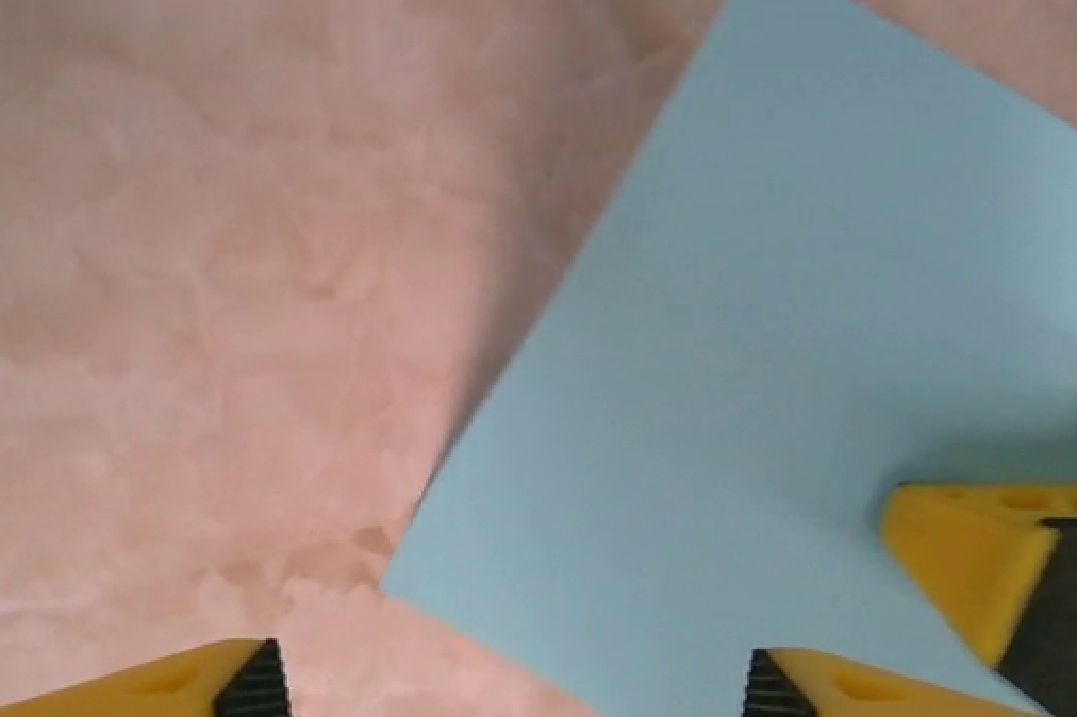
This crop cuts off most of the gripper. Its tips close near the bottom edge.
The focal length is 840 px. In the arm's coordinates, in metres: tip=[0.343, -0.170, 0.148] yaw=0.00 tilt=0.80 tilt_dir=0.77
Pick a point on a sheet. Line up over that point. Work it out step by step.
Sheet: at (799, 415)
Where the gripper would land: (180, 550)
Error right in the picture ≈ 0.125 m
Error up in the picture ≈ 0.034 m
Picture right, in the arm's axes = (cos(yaw), sin(yaw)) = (cos(0.00), sin(0.00)) = (1.000, 0.000)
Picture up, in the arm's axes = (-sin(yaw), cos(yaw)) = (0.000, 1.000)
Move = error right × picture right + error up × picture up = 0.125 × (1.000, 0.000) + 0.034 × (0.000, 1.000) = (0.125, 0.034) m
Target = tip + move = (0.343, -0.170) + (0.125, 0.034) = (0.468, -0.136) m
Distance to move = √(0.125² + 0.034²) = 0.130 m
Lined up to begin with (within 0.02 m)? 0.130 ≥ 0.02, so no
